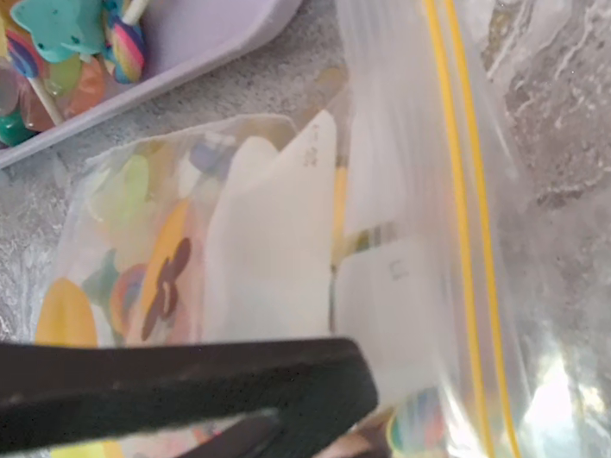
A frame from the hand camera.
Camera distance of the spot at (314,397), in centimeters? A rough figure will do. 10 centimeters
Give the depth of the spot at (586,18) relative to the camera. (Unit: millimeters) 99 millimeters
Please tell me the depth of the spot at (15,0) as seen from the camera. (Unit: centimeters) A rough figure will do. 21 centimeters
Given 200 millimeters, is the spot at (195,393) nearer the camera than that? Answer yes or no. yes
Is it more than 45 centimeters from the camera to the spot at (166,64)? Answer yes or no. no
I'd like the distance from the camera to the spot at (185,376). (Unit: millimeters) 89 millimeters
